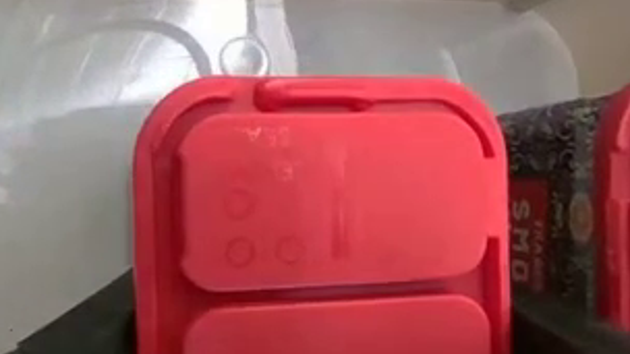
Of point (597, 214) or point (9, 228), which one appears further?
point (9, 228)

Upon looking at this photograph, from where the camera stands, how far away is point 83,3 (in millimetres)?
155

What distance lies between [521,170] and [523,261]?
0.015 meters

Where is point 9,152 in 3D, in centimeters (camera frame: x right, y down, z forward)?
(-7.0, -0.6, 14.8)

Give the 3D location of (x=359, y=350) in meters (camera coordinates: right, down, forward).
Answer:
(0.005, 0.021, 0.081)

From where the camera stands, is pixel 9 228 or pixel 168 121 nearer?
pixel 168 121

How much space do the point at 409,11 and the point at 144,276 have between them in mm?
120

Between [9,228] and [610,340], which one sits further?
[9,228]

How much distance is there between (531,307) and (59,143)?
0.109 metres

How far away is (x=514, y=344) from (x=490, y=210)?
0.065 ft

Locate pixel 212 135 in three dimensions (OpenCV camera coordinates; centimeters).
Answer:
(-1.2, -0.5, 7.8)

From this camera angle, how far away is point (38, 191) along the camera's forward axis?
0.150 m

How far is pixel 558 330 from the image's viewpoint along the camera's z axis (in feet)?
0.278

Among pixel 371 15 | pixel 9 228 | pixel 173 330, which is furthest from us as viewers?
pixel 371 15

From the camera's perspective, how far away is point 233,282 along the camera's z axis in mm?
78

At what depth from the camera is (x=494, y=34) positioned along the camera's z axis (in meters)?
0.182

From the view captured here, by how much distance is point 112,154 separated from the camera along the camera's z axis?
15.5 centimetres

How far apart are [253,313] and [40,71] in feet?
0.330

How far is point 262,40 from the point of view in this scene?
166mm

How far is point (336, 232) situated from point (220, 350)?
0.063ft

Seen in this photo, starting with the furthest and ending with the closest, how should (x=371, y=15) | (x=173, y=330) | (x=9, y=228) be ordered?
(x=371, y=15) > (x=9, y=228) > (x=173, y=330)

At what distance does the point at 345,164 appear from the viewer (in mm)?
82

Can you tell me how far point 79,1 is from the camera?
0.508 ft
